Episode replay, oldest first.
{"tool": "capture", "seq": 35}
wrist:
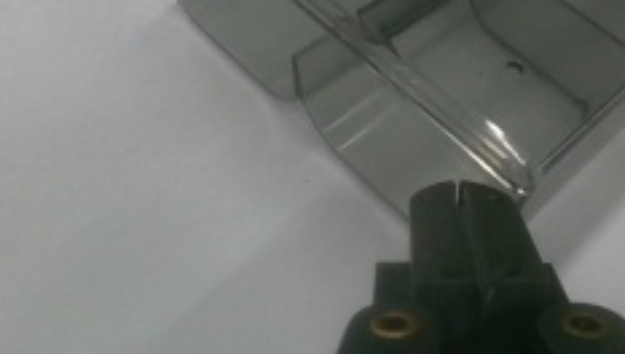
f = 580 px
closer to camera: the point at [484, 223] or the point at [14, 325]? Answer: point at [484, 223]
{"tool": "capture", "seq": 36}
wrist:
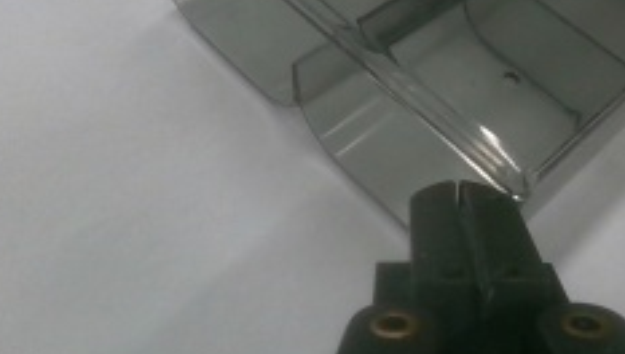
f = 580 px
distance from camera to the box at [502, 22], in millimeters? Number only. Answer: 175
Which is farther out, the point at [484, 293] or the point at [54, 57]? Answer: point at [54, 57]
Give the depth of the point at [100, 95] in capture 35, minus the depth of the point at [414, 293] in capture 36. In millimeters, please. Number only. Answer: 87
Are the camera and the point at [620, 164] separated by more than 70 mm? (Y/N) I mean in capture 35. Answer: Y
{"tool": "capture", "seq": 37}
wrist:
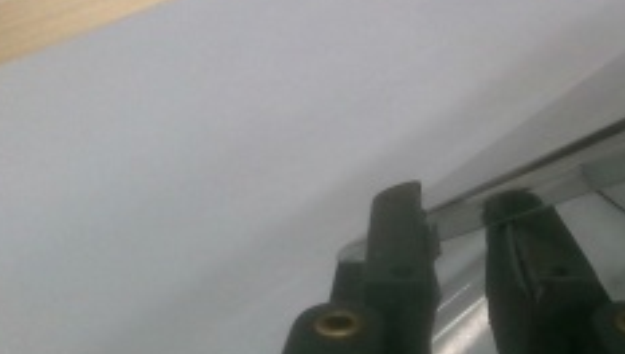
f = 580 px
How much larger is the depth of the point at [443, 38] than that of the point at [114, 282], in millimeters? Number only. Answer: 80
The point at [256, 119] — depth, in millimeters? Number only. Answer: 265
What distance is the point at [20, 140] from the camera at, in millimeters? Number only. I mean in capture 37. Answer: 263
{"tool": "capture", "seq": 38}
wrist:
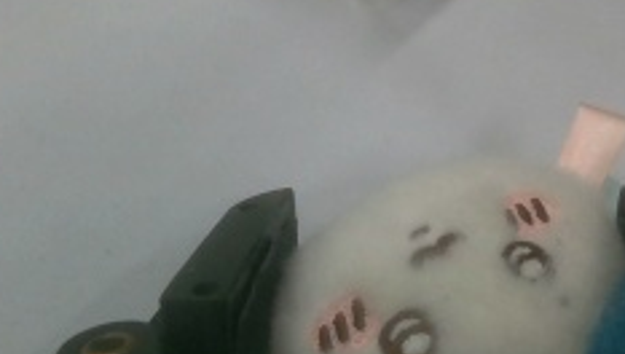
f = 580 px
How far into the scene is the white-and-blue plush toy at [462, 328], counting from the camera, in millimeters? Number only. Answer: 72
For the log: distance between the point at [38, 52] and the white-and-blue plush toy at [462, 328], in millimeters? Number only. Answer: 126
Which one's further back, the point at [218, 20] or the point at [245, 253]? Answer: point at [218, 20]
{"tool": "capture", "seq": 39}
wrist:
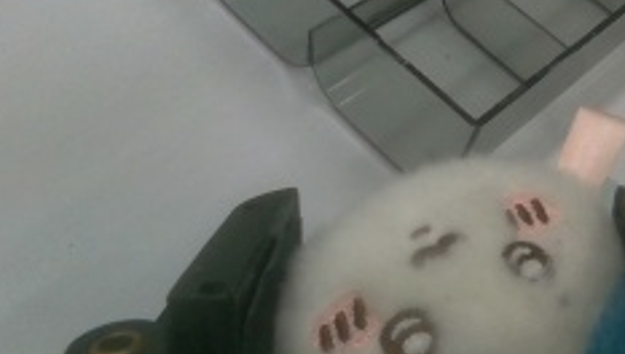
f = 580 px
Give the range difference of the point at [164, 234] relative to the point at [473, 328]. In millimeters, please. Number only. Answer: 98
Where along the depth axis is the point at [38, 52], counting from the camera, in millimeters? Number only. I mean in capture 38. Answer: 152
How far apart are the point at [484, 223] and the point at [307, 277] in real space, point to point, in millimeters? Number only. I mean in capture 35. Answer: 60
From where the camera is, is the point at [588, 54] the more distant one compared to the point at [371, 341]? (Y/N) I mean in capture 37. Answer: Y
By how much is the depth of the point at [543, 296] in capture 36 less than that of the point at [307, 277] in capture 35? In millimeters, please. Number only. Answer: 62
